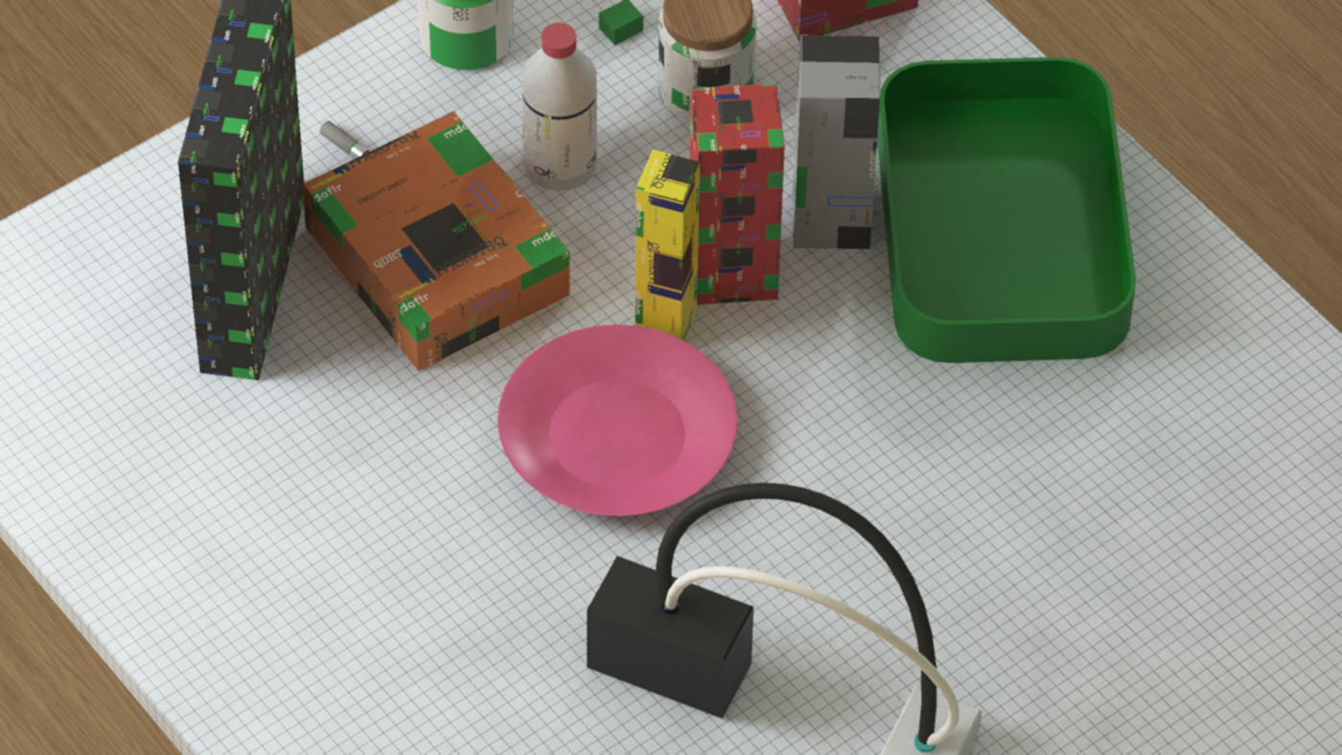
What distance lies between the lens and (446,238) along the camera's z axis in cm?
430.2

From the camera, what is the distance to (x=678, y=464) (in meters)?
4.228

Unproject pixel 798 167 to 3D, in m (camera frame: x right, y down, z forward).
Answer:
(0.108, -0.179, 4.290)

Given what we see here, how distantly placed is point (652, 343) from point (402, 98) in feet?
1.199

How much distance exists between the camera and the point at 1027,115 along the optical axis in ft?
14.661

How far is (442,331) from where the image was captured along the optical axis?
427.0cm

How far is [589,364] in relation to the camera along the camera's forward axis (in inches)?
168.71

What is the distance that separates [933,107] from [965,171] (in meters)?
0.077

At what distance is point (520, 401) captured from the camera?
425.1cm

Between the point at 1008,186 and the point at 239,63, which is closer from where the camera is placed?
the point at 239,63

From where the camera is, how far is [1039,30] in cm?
555.9

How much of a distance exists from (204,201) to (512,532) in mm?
378

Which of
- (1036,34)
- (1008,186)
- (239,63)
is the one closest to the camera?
(239,63)

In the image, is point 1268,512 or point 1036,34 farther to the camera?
point 1036,34

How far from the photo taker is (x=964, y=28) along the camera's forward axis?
4.535m

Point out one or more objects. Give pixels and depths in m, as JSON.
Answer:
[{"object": "bin", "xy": [1005, 210], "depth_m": 4.402}, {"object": "box", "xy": [242, 184], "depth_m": 4.078}]

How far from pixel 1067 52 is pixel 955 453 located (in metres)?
1.376

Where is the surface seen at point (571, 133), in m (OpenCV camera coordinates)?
(-0.086, -0.211, 4.356)
